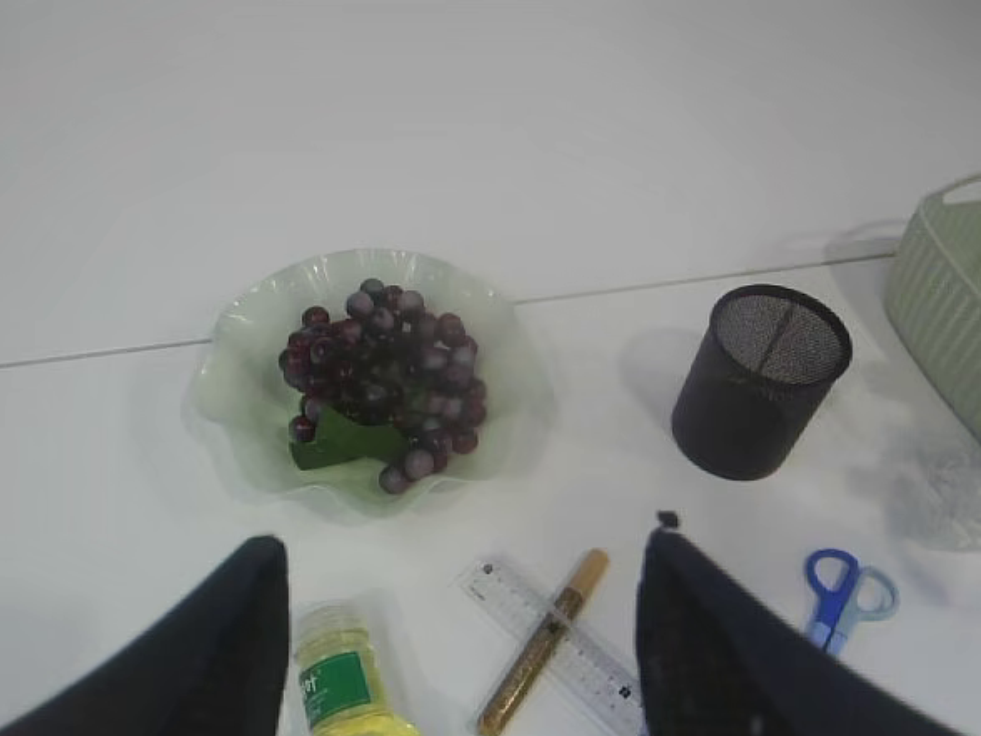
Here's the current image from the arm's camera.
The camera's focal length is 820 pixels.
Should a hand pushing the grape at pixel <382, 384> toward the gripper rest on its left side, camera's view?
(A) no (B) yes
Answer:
B
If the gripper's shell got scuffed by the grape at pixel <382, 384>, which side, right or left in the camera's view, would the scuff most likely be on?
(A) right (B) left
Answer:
B
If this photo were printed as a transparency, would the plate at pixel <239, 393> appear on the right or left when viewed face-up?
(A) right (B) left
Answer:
B
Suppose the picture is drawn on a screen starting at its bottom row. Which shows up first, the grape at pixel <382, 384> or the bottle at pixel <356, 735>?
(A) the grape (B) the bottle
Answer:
B
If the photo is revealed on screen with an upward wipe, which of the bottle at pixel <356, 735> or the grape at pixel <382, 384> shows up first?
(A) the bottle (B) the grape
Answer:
A
